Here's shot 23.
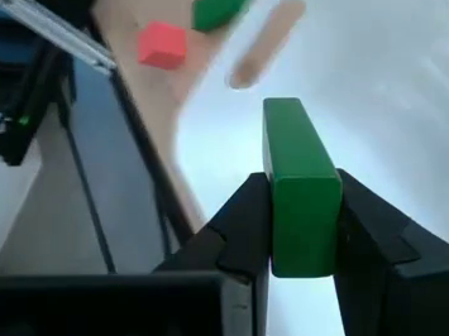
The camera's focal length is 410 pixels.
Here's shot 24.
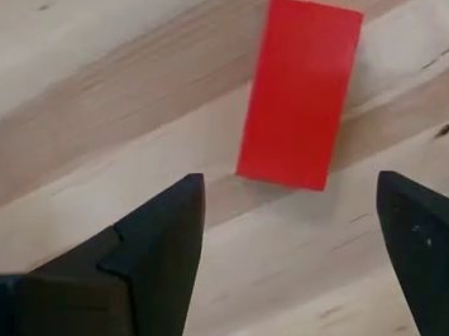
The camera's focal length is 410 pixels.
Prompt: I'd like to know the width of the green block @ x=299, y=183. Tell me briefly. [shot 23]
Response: Looks like 15 millimetres.

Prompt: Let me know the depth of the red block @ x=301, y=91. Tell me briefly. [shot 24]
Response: About 135 millimetres from the camera.

